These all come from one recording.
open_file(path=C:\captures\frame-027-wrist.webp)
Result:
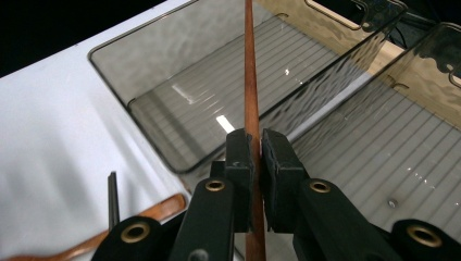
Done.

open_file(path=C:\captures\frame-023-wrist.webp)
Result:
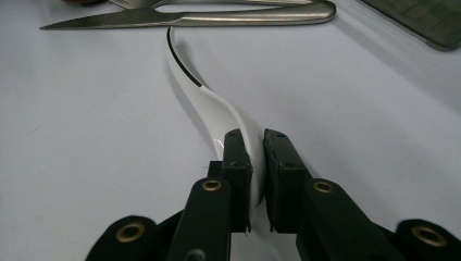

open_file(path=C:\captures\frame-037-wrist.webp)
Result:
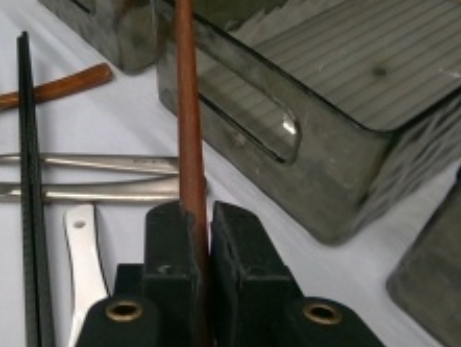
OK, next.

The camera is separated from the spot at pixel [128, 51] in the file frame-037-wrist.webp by 298 mm.
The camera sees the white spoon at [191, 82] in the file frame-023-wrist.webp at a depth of 133 mm.
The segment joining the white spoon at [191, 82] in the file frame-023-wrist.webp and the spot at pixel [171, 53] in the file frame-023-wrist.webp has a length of 37 mm.
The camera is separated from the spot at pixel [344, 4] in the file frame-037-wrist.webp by 377 mm.
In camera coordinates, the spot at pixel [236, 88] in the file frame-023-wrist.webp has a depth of 144 mm.
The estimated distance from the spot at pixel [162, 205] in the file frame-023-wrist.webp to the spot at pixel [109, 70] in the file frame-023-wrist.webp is 104 mm.
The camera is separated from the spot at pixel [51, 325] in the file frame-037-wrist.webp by 187 mm.
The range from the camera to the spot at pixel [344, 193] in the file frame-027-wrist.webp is 206 mm.
